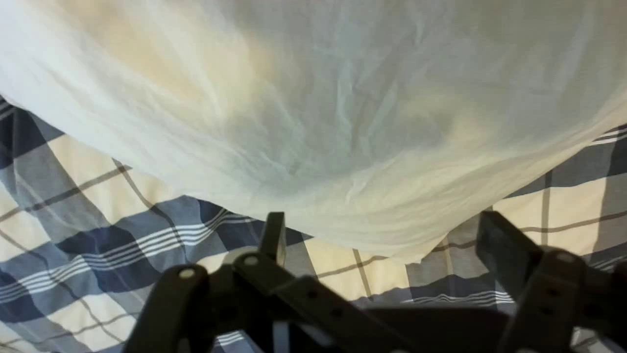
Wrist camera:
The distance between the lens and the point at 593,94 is 0.293 m.
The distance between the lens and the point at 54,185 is 0.532 m.
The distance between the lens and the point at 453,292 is 0.633 m.
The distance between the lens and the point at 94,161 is 0.512 m.
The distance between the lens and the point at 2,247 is 0.618 m.
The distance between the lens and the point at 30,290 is 0.689 m.
